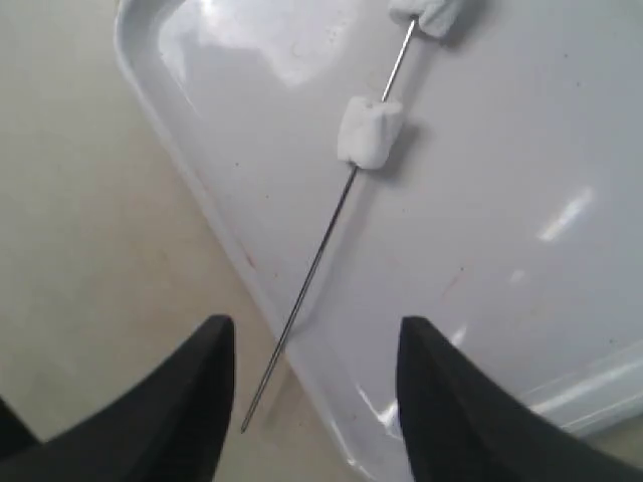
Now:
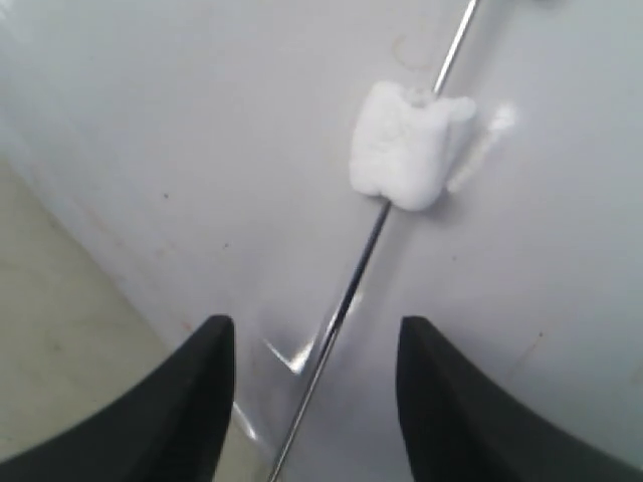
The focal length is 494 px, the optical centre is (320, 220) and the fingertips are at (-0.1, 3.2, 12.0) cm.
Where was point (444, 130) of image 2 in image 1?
[380, 117]
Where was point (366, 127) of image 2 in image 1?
[345, 122]
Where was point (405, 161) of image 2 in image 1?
[361, 138]
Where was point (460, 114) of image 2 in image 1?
[390, 110]
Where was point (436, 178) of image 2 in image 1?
[379, 146]
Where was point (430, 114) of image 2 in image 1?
[374, 110]
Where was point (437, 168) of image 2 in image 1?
[379, 140]
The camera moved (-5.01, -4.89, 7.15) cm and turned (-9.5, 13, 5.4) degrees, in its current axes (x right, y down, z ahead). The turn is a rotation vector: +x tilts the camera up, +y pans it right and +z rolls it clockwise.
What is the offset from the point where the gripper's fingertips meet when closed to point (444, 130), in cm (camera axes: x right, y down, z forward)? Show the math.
Match in image 1: (380, 117)
Lens distortion: small
Without the rotation = (380, 117) rotated by (9.5, -13, -5.4) degrees = (253, 27)
Shift in x = 253 - 444 = -191 px
Pixels from centre = 253 - 320 = -67 px
Depth = (focal length * move right - pixels from centre * move ahead) / shift = (494 * (-5.01) - (-67) * 7.15) / (-191) = (-2474.94 - (-479.05)) / (-191) = -1995.89 / (-191) = 10.4 cm
Right of the camera = (x - centre x) * depth / focal length = (444 - 320) * 10.4 / 494 = 2.6 cm
Down from the camera = (y - centre y) * depth / focal length = (130 - 220) * 10.4 / 494 = -1.9 cm
From the fingertips = (right, down, depth) - fingertips = (2.6, -1.9, 10.4) - (-0.1, 3.2, 12.0) = (2.7, -5.1, -1.6) cm
If I closed now, would that point be between the fingertips? no
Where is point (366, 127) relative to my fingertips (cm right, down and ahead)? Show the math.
Match in image 1: (345, 122)
Lens distortion: small
Without the rotation = (345, 122) rotated by (9.5, -13, -5.4) degrees = (216, 34)
Shift in x = 216 - 366 = -150 px
Pixels from centre = 216 - 320 = -104 px
Depth = (focal length * move right - pixels from centre * move ahead) / shift = (494 * (-5.01) - (-104) * 7.15) / (-150) = (-2474.94 - (-743.6)) / (-150) = -1731.34 / (-150) = 11.5 cm
Right of the camera = (x - centre x) * depth / focal length = (366 - 320) * 11.5 / 494 = 1.1 cm
Down from the camera = (y - centre y) * depth / focal length = (127 - 220) * 11.5 / 494 = -2.2 cm
From the fingertips = (right, down, depth) - fingertips = (1.1, -2.2, 11.5) - (-0.1, 3.2, 12.0) = (1.2, -5.4, -0.5) cm
If I closed now, would that point be between the fingertips? no
